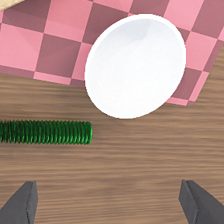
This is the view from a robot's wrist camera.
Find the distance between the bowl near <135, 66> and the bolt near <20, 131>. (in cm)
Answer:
10.7 centimeters
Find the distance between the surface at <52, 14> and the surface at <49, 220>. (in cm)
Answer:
20.8 centimeters
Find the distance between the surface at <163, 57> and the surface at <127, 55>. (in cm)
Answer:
3.0 centimeters
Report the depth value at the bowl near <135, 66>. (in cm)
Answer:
22.7 centimeters
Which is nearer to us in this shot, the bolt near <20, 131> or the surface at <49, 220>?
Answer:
the bolt near <20, 131>
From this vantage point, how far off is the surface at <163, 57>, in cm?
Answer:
22.6 centimeters
